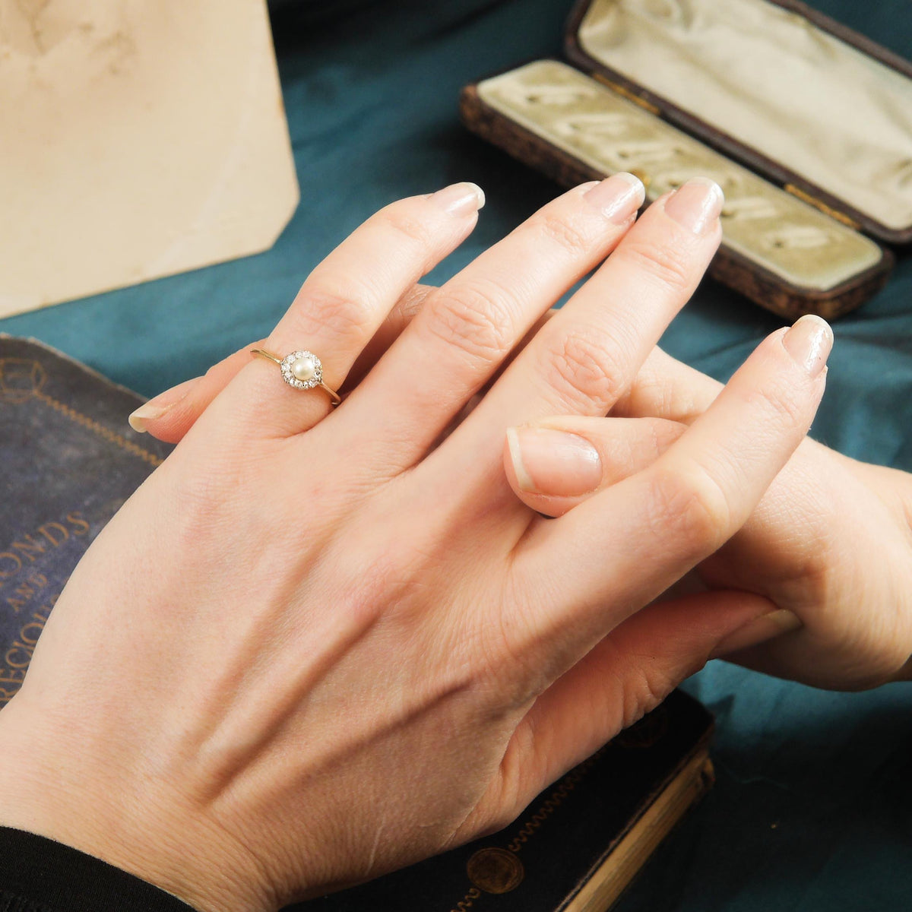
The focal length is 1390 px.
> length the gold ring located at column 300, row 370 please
I'd guess 1.8 cm.
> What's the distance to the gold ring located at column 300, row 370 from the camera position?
24.1 cm.
